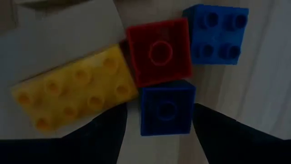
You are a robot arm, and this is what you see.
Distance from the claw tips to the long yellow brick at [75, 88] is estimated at 5.9 cm.
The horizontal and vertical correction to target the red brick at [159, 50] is 0.4 cm to the left and 4.4 cm up.
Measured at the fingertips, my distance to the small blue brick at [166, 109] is 1.9 cm.
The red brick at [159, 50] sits 7.9 cm from the camera.
